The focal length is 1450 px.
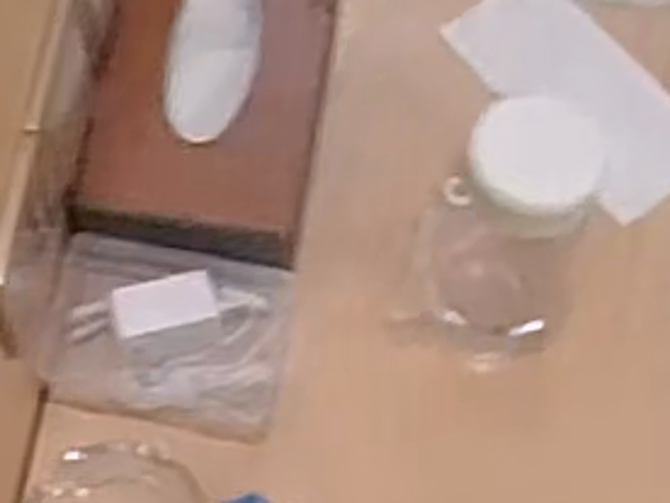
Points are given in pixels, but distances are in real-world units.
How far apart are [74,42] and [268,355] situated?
0.192 m

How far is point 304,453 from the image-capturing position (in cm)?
78.4

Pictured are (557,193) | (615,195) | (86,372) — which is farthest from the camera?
(615,195)

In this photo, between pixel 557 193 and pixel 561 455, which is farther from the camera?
pixel 561 455

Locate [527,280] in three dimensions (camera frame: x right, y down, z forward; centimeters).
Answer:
(10.7, 1.7, 82.7)

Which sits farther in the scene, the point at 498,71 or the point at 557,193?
the point at 498,71

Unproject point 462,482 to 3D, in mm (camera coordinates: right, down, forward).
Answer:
(68, 124, 785)

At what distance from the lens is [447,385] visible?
794 millimetres

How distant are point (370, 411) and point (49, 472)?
17.7cm

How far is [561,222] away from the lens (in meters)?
0.684

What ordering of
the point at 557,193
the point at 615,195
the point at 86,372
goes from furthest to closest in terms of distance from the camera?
1. the point at 615,195
2. the point at 86,372
3. the point at 557,193

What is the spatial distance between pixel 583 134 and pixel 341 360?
0.644ft

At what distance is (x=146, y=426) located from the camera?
2.495 ft

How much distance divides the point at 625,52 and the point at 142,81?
1.004ft

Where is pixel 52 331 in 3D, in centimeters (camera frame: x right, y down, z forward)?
(-15.5, 4.4, 78.2)

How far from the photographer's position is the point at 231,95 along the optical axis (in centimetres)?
81.3

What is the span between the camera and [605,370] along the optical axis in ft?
2.680

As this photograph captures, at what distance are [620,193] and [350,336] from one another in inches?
7.29

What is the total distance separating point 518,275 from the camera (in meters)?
0.828

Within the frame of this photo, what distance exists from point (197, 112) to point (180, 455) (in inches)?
7.55

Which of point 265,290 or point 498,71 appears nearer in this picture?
point 265,290

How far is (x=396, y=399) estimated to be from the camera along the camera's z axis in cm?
79.3

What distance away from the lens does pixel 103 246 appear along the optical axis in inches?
30.90
